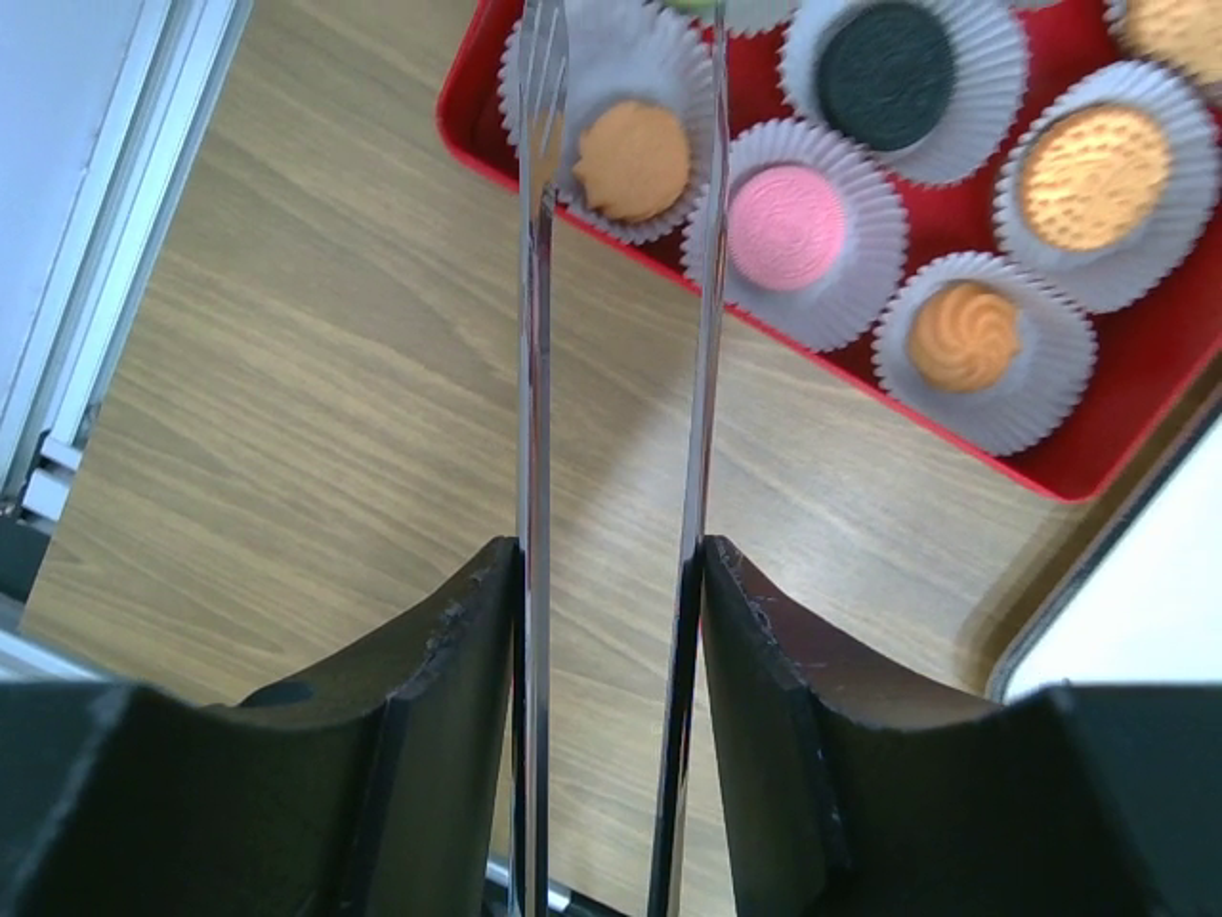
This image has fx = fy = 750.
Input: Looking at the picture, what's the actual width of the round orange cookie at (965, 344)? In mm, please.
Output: 41 millimetres
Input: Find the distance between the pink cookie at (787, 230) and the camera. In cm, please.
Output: 27.3 centimetres
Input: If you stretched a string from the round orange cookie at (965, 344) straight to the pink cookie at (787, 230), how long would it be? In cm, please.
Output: 8.1 centimetres
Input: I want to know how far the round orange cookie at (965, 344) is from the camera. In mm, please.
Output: 281 millimetres
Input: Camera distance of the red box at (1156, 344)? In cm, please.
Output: 25.5 centimetres
